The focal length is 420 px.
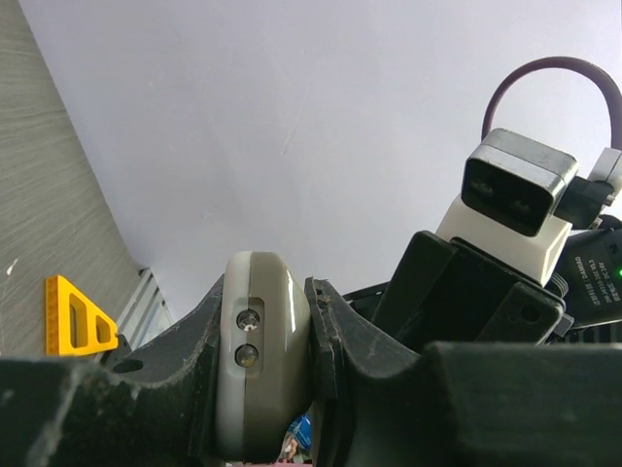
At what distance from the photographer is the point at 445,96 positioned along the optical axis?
0.747 meters

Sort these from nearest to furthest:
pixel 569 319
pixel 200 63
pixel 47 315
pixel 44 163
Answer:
pixel 569 319
pixel 47 315
pixel 44 163
pixel 200 63

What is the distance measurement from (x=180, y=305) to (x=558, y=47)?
0.827 m

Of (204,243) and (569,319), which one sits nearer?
(569,319)

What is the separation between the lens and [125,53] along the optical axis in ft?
2.129

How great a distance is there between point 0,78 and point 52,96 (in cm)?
11.8

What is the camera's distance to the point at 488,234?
222mm

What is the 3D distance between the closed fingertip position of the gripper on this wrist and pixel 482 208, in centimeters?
12.8

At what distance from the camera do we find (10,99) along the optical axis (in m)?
0.488

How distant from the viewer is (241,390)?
8.8 cm

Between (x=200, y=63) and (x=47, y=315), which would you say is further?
(x=200, y=63)

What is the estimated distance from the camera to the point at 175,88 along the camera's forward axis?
0.677 m

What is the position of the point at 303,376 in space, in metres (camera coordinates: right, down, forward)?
(-0.002, 0.033, 0.097)

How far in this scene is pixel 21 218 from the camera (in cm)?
44.7

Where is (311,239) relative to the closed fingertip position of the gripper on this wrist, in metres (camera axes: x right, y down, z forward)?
(0.012, -0.007, 0.647)

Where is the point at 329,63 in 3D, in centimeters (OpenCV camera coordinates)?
(3.0, -28.3, 70.2)

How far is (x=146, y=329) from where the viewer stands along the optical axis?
688 mm

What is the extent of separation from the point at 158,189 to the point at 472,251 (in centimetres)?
62.2

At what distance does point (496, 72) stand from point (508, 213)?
2.090 feet

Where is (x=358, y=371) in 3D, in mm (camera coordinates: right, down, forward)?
(7, 21, 65)

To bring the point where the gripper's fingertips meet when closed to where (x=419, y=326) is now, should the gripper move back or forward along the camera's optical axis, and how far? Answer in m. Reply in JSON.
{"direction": "forward", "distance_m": 0.077}

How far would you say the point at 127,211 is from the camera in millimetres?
727

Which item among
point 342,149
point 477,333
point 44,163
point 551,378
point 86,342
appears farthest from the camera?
point 342,149

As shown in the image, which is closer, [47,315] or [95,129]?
[47,315]

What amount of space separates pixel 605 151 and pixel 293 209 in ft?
1.957

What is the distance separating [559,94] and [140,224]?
0.787 m

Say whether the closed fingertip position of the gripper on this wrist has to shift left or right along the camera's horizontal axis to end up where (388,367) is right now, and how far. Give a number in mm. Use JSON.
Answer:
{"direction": "right", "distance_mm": 26}
